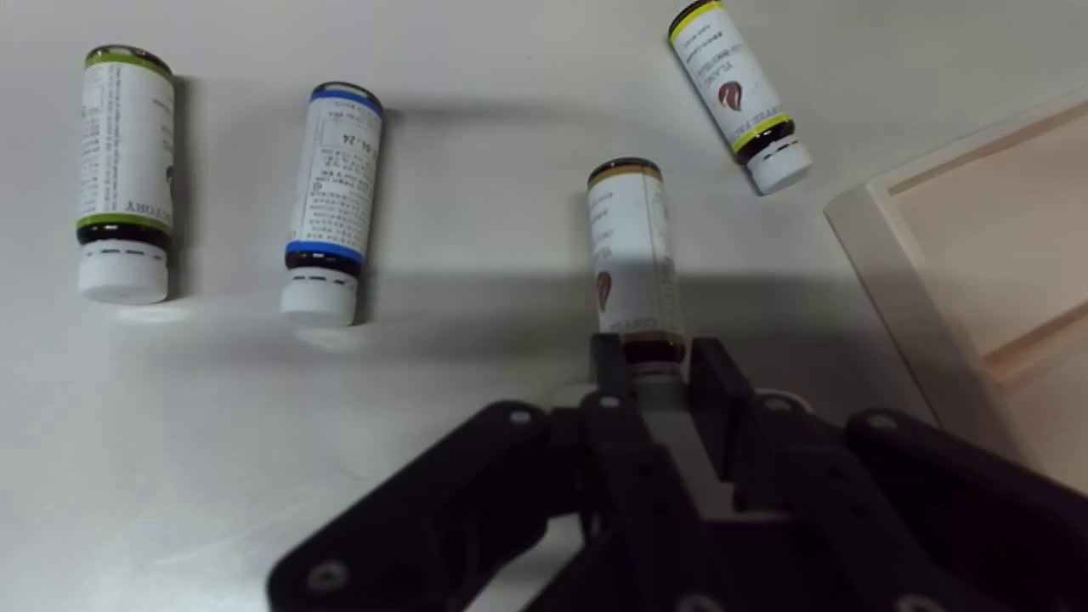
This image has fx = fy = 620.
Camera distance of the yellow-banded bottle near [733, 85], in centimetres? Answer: 23.8
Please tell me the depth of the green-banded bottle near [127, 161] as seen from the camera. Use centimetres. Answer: 18.2
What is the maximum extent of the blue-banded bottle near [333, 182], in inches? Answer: 3.1
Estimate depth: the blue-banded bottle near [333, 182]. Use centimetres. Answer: 19.1
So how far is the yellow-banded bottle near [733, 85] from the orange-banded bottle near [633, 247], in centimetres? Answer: 9.6
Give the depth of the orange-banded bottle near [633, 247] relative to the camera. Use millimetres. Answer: 186
